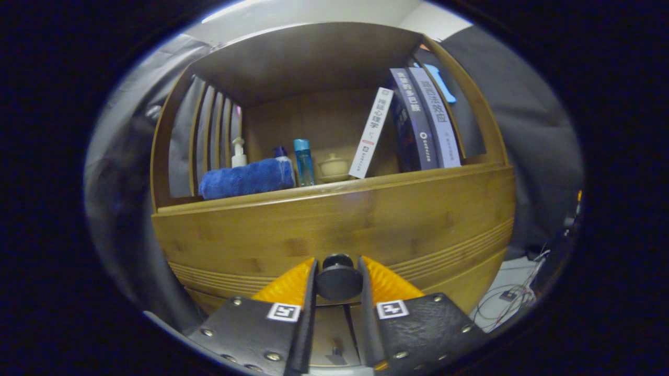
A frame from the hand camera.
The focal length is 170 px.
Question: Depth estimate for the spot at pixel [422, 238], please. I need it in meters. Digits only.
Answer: 0.148

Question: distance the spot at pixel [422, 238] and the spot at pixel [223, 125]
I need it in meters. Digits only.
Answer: 0.528

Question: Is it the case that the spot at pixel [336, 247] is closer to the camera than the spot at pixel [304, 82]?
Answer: yes

